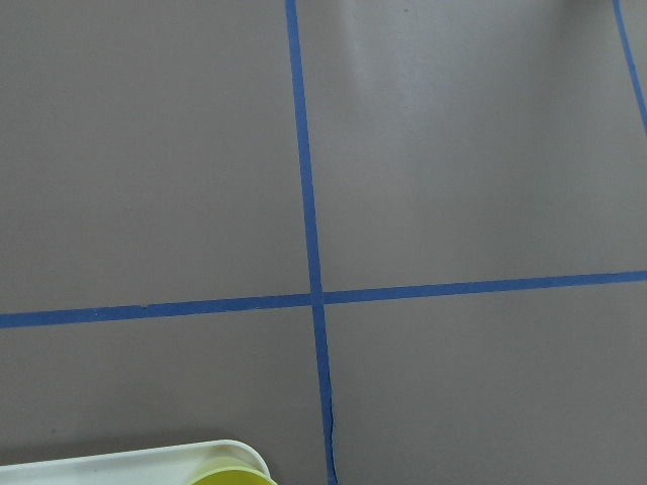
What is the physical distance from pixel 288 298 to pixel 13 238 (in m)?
0.207

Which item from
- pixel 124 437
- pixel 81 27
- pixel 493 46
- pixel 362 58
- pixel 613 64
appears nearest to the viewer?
pixel 124 437

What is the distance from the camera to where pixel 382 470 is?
1.212 ft

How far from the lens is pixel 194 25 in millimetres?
414

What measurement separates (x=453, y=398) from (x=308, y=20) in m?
0.366

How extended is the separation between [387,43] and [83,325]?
0.368 m

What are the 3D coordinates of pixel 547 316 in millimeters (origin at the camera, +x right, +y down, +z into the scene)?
(207, 66, 436)

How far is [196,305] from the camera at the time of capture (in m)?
0.363

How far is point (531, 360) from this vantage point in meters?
0.422

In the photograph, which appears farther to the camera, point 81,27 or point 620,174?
point 620,174

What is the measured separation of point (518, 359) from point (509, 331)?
0.025 meters

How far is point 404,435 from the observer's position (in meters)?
0.380

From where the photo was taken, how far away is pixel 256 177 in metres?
0.397

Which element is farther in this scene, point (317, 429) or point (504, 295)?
point (504, 295)

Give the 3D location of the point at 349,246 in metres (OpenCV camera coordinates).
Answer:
(0.022, 0.001, 0.404)

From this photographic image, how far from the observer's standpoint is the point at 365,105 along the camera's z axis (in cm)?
43.8

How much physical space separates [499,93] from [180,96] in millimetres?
313

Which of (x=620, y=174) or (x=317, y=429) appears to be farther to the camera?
(x=620, y=174)

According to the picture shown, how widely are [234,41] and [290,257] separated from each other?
0.659 ft

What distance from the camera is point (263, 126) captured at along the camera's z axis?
1.341ft

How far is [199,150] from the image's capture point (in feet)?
1.280

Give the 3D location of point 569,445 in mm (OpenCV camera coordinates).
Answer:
(216, 176, 413)

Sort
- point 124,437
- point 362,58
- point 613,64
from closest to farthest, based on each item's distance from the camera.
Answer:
point 124,437 < point 362,58 < point 613,64
